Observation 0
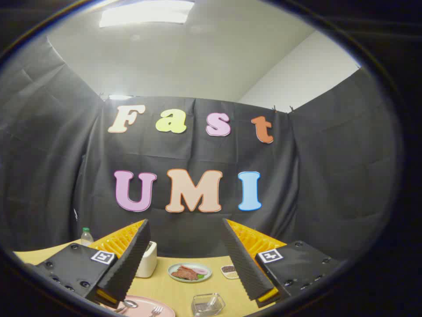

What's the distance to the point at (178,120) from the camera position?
1044 mm
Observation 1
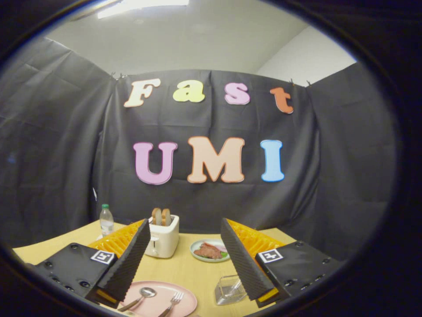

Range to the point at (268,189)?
845 mm
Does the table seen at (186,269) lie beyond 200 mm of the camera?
yes
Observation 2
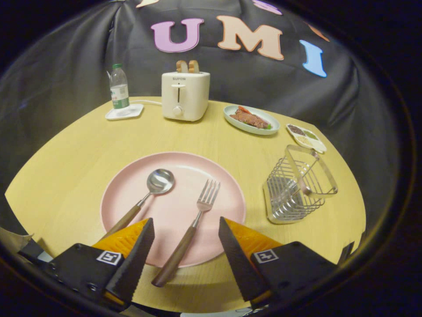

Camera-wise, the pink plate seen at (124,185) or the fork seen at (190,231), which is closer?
the fork
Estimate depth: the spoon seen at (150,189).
209 mm
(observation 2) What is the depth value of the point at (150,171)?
241 mm
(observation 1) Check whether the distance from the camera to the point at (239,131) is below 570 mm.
no
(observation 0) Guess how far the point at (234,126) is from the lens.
1108 mm
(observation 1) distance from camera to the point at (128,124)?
872 mm
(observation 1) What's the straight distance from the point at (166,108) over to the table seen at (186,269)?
1047 mm
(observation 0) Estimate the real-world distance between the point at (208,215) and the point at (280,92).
1661 mm
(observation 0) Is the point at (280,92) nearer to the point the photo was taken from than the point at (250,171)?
no
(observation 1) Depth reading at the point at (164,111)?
905 mm
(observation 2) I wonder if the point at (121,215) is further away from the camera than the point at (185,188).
no
